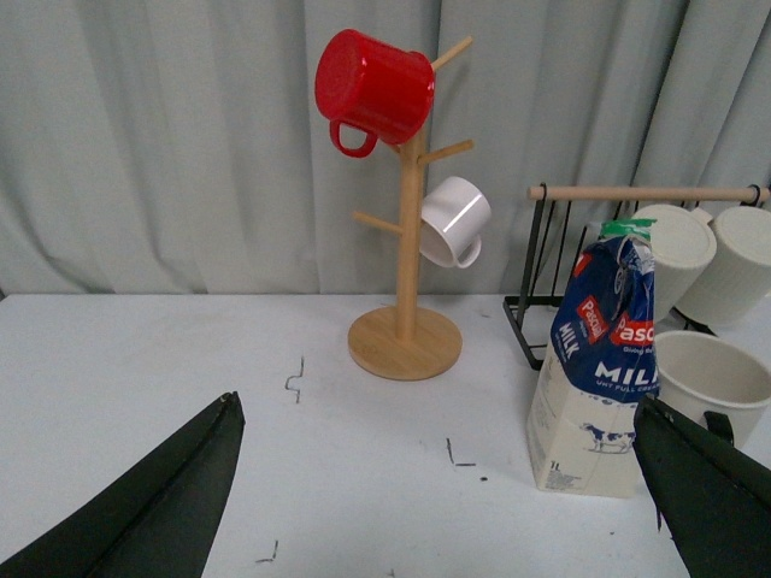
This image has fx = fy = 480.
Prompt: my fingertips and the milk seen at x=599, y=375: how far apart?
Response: I estimate 24.4 cm.

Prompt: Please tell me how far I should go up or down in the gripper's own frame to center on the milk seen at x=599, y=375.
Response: In the gripper's frame, the vertical correction needed to align with the milk seen at x=599, y=375 is 12.8 cm down.

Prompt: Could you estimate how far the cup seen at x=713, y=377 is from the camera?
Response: The camera is 42.2 cm from the cup seen at x=713, y=377.

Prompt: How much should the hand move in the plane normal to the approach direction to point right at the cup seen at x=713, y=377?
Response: Aligning the claw with the cup seen at x=713, y=377 in the end effector's frame takes 28.2 cm right and 20.4 cm down.

